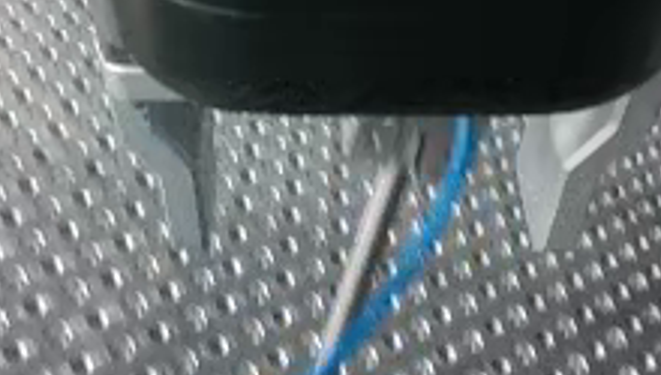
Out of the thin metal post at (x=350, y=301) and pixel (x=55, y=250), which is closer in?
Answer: thin metal post at (x=350, y=301)
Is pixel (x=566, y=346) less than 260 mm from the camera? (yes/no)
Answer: No.
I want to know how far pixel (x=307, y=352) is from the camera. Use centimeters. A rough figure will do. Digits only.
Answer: 31
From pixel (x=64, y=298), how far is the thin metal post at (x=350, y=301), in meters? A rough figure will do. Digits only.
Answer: 0.11
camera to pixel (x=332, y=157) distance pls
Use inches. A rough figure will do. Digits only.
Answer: 16
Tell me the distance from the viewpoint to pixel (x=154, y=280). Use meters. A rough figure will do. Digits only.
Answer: 0.32
